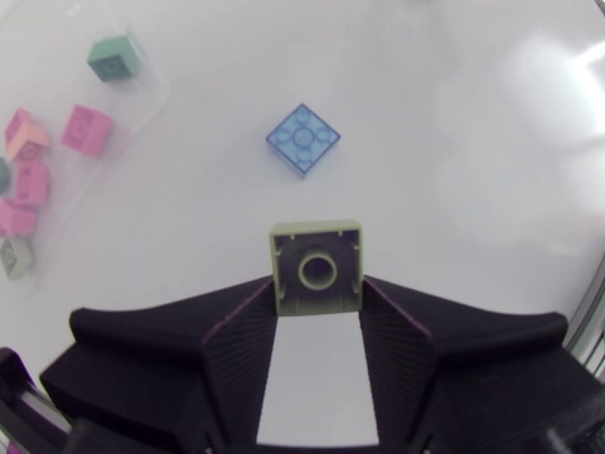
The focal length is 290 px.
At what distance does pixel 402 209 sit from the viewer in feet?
0.577

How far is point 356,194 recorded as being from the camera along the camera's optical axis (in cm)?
17.5

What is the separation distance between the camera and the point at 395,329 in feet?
0.218

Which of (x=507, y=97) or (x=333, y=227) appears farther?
(x=507, y=97)

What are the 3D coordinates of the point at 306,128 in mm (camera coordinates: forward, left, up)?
(156, -2, 56)

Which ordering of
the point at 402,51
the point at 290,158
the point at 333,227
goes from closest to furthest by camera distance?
the point at 333,227, the point at 290,158, the point at 402,51

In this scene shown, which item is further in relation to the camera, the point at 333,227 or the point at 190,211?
the point at 190,211

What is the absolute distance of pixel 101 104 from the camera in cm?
17.3

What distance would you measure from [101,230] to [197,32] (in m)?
0.167

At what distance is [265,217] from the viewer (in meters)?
0.175

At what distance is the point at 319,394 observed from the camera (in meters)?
0.175

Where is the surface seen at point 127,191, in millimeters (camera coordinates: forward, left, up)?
(173, 123, 23)

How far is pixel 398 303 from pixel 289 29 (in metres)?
0.200

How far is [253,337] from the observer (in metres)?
0.078

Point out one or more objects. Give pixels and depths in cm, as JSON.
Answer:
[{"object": "held brick", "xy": [316, 264], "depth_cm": 10.2}]

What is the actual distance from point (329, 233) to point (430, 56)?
17.9 centimetres

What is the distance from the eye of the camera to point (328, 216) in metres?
0.175

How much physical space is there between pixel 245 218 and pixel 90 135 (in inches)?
5.09
